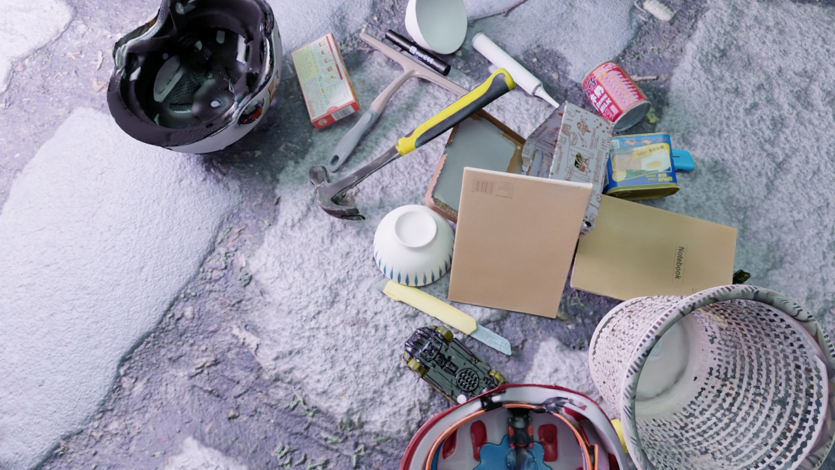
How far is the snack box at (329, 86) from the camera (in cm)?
95.2
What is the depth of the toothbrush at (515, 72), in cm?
96.1
